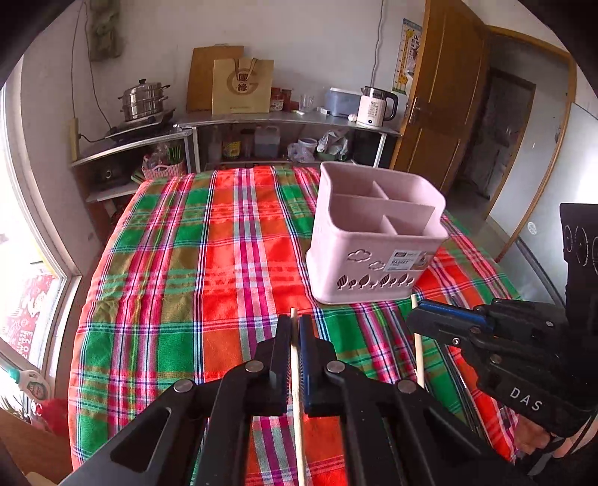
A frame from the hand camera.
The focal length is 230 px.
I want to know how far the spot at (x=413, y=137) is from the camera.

That's 44 inches.

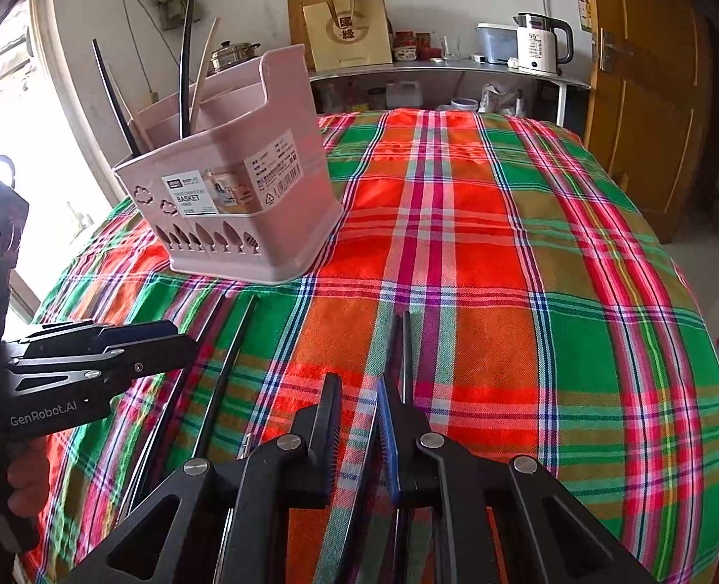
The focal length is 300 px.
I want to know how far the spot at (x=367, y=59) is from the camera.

That's 37 inches.

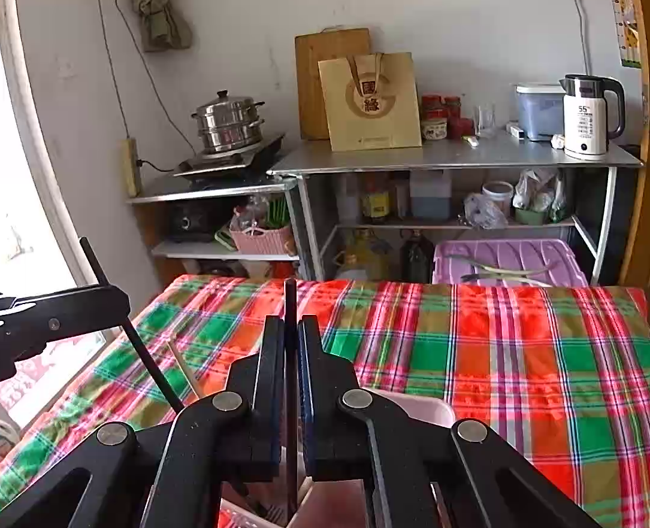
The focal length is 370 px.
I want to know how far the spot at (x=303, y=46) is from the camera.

That's 50 inches.

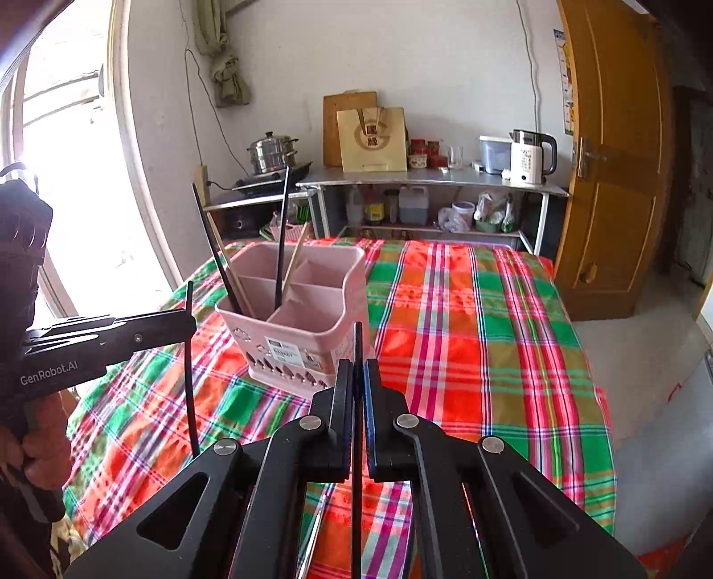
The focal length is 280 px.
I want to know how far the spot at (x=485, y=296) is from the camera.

That's 16 inches.

